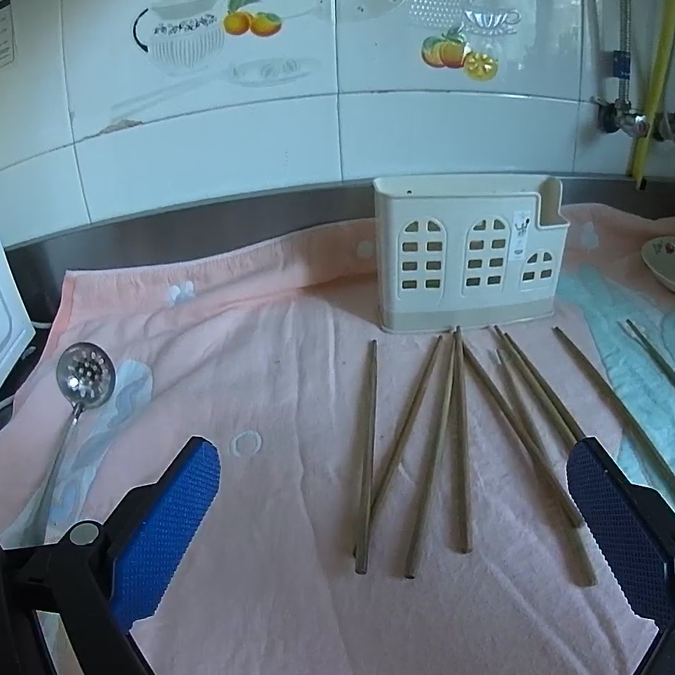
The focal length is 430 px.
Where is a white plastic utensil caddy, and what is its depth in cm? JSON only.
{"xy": [468, 247], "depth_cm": 38.7}
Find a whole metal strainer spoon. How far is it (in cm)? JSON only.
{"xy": [83, 374], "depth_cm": 32.6}
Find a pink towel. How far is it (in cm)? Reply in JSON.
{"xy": [301, 665], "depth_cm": 17.0}
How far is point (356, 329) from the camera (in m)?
0.43
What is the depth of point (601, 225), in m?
0.57
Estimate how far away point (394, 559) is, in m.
0.23
